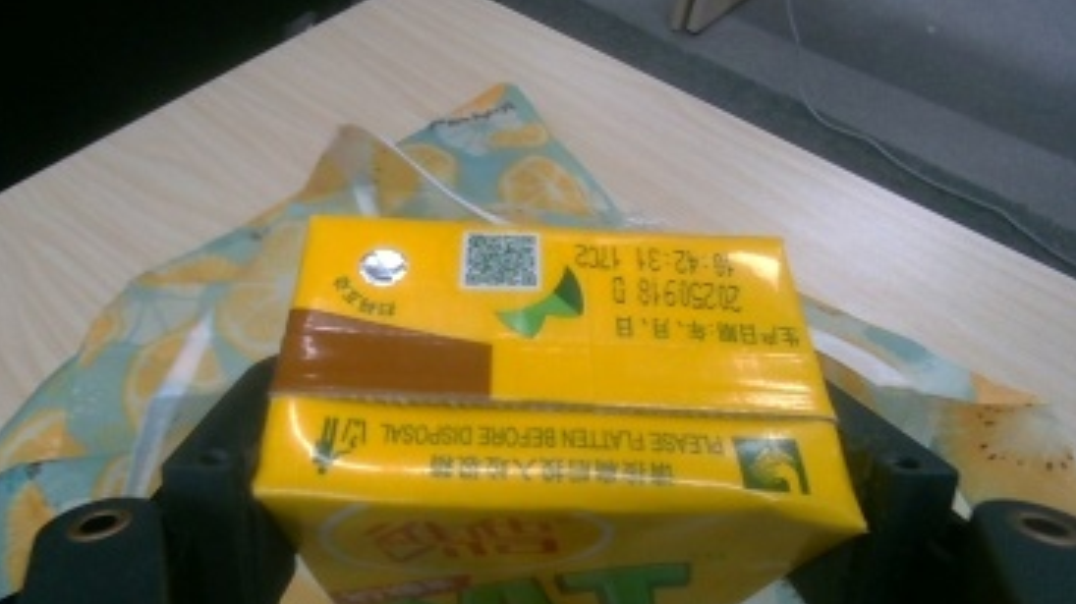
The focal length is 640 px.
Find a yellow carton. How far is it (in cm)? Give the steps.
Position in the image: (552, 469)
Endpoints: (266, 430), (840, 460)
Span in pixels = √((840 - 266)² + (460 - 430)²) = 575 px
Actual span ≈ 6.0 cm
Distance from the camera = focal length · actual span / span in pixels = 640 · 6.0 / 575 = 6.7 cm
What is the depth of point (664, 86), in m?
0.356
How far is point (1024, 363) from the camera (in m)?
0.253
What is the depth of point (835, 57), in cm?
133.7
